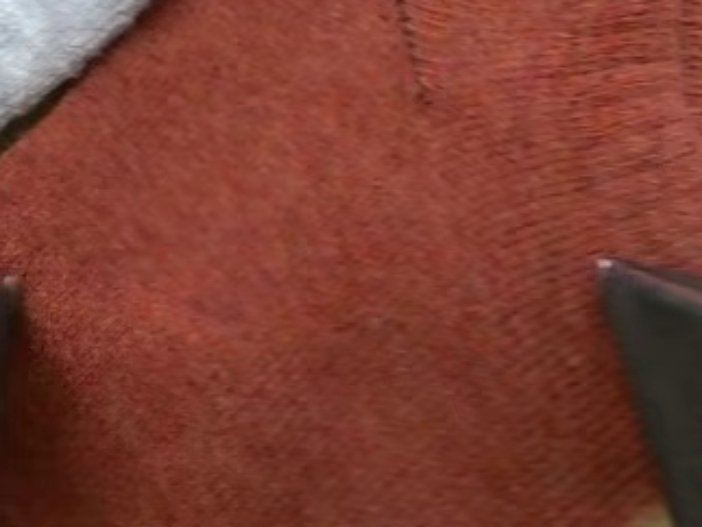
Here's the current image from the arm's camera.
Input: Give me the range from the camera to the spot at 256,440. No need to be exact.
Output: 10 centimetres
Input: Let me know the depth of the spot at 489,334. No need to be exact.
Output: 10 centimetres
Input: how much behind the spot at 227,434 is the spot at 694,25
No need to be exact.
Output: 2 centimetres
